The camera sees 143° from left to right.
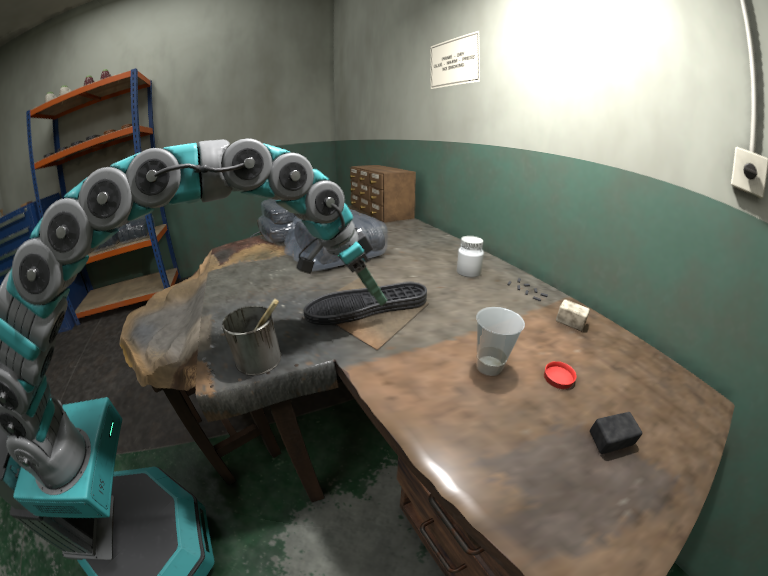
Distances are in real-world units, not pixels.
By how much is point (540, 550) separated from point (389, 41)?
1.88m

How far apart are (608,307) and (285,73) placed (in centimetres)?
245.4

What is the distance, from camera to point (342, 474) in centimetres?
85.5

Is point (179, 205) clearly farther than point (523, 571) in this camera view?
Yes

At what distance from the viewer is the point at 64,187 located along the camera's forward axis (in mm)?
1356

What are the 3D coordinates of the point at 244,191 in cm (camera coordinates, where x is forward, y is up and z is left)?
(42.0, 14.7, 21.2)

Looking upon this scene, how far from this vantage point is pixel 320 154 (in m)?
2.28

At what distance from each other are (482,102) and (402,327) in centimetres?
81.3

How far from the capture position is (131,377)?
1.14 metres

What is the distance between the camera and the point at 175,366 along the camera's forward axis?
1.796 feet

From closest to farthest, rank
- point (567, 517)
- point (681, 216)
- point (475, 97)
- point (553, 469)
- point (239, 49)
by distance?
1. point (567, 517)
2. point (553, 469)
3. point (681, 216)
4. point (475, 97)
5. point (239, 49)

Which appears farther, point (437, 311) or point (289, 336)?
point (437, 311)

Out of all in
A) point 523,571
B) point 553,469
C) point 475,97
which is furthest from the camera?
point 475,97

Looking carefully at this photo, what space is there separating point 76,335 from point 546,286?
2703 mm

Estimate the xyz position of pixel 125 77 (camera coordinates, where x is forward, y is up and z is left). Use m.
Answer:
(1.071, 1.267, 1.556)

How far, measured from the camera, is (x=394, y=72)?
1294 mm

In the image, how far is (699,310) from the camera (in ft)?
1.38

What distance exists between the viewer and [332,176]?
2403 mm

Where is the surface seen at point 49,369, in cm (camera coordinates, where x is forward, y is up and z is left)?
(104.6, -50.6, 207.8)

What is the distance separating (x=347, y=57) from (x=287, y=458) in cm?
234.0

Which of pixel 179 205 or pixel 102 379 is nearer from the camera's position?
pixel 102 379

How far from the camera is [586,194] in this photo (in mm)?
652

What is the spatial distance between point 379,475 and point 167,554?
0.68 metres
